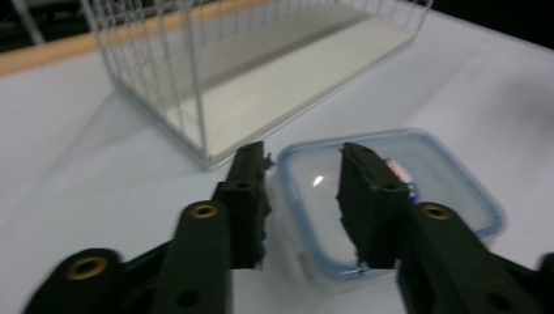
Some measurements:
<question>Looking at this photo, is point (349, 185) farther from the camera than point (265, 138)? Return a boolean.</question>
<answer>false</answer>
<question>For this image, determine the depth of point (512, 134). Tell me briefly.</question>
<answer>It's about 30.2 centimetres away.</answer>
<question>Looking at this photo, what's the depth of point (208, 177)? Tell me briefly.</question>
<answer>Maybe 22.8 centimetres.</answer>
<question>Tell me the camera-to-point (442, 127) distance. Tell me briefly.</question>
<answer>Roughly 30.1 centimetres.</answer>
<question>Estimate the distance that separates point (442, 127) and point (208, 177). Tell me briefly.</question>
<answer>24.7 centimetres</answer>
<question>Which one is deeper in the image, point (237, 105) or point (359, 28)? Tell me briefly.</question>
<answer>Point (359, 28) is further away.</answer>
